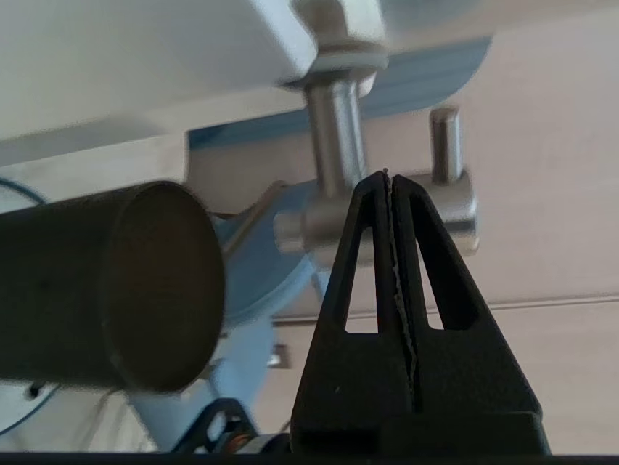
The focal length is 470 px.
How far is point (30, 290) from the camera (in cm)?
15.8
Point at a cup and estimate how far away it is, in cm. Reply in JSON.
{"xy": [60, 283], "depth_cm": 15.4}
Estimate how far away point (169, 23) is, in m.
0.10
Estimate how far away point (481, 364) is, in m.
0.08
